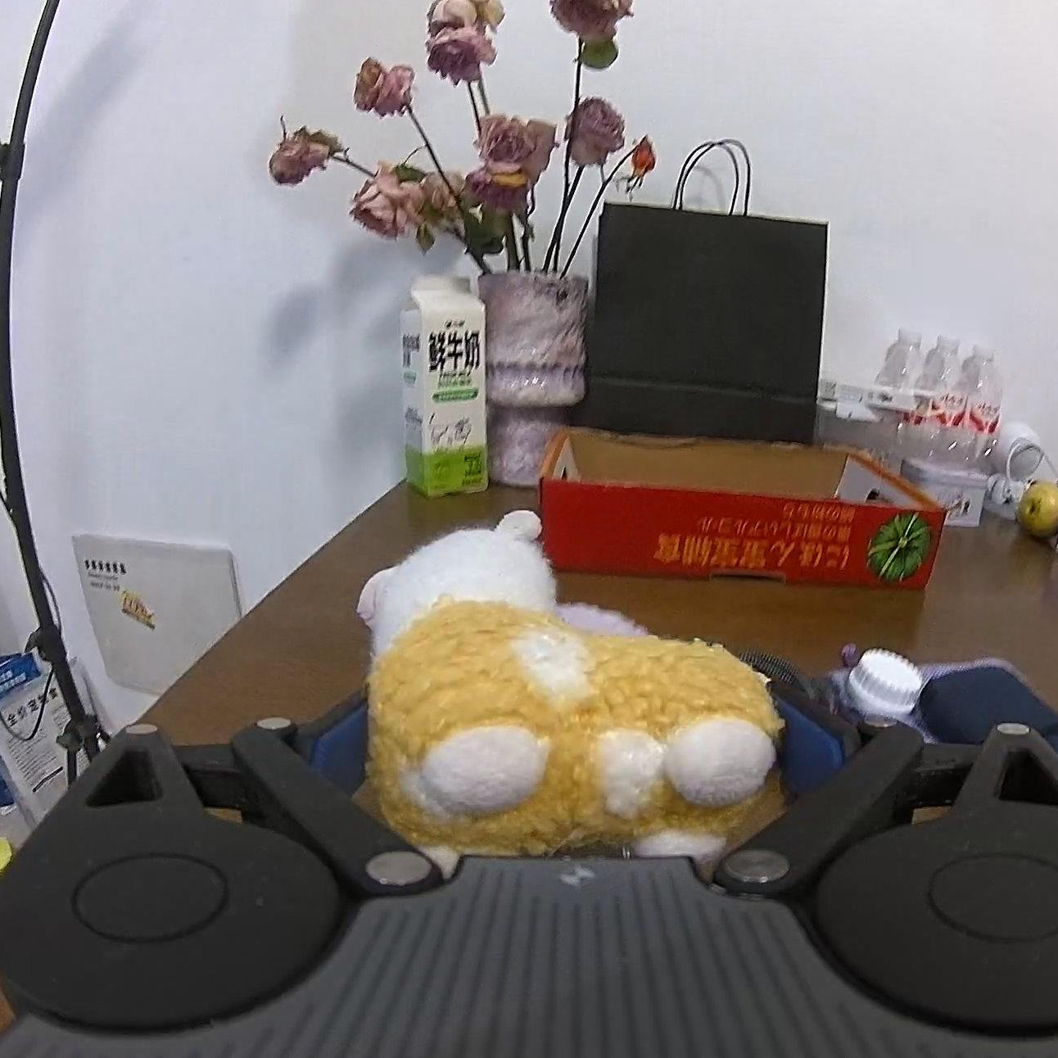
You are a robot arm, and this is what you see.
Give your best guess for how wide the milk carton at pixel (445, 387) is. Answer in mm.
Approximately 87 millimeters.
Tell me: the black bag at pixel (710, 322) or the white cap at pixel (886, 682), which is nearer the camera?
The white cap.
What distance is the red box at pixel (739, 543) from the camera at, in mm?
Approximately 440 millimeters.
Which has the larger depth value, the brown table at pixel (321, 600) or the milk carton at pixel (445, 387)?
The milk carton.
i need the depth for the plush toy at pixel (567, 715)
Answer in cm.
Approximately 10.0 centimeters.
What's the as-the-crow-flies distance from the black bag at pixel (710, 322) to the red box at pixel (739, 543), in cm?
Approximately 29.0 centimeters.
